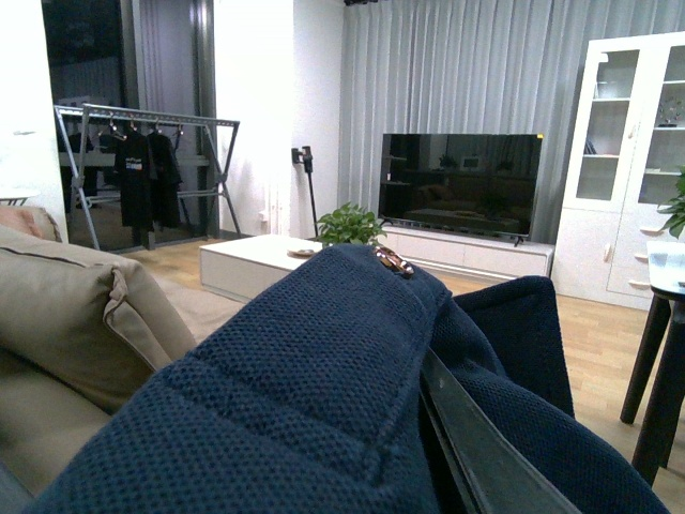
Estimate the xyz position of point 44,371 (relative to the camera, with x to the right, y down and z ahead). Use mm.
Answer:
(-460, 166, 654)

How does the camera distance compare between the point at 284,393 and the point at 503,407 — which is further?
the point at 503,407

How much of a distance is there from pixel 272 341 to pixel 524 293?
86 mm

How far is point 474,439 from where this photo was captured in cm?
6.4

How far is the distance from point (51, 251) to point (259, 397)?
69.6 centimetres

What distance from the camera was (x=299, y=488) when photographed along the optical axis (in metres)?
0.056

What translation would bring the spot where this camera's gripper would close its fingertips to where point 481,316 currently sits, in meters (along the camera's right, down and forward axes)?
(0.030, -0.003, 0.021)

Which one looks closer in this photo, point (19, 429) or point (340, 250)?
point (340, 250)

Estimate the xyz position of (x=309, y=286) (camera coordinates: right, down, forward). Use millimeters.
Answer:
(-6, 4, 77)

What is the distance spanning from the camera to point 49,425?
1.773ft

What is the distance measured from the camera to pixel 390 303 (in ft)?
0.266

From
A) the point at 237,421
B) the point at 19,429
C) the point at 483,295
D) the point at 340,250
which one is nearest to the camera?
the point at 237,421

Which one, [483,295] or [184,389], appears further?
[483,295]

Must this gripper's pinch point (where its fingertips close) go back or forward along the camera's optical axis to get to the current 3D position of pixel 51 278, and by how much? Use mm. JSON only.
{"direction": "forward", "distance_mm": 463}

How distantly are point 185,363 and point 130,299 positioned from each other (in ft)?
1.783

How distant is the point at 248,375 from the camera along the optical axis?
63 mm

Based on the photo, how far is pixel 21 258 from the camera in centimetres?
62.3

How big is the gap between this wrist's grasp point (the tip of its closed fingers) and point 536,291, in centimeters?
5.3

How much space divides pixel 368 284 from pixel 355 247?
1.3cm

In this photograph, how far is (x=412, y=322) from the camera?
8.1 centimetres

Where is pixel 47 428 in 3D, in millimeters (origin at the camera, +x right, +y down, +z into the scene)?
(-372, 209, 535)

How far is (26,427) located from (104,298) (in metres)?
0.198

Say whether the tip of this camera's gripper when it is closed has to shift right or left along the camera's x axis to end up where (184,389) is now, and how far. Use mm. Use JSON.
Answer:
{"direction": "left", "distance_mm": 33}

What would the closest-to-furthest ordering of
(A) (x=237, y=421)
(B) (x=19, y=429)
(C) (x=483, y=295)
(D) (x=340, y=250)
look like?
(A) (x=237, y=421) < (D) (x=340, y=250) < (C) (x=483, y=295) < (B) (x=19, y=429)

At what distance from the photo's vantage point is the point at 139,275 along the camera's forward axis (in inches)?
22.42

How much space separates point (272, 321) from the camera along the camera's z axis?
0.069m
